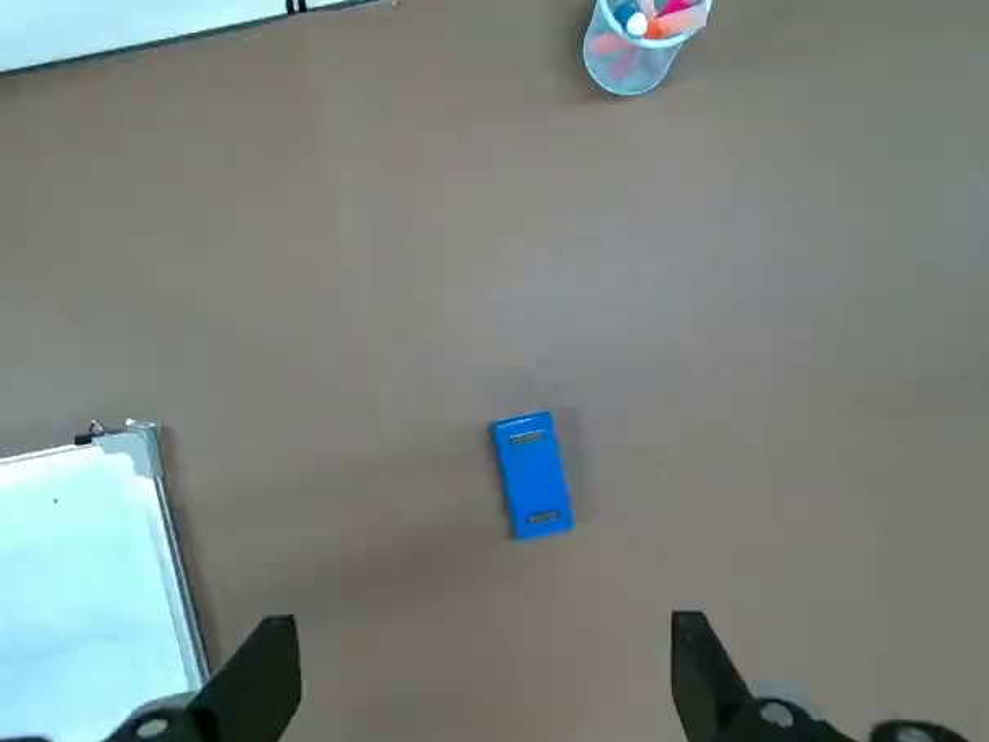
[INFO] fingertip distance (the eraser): 401 mm
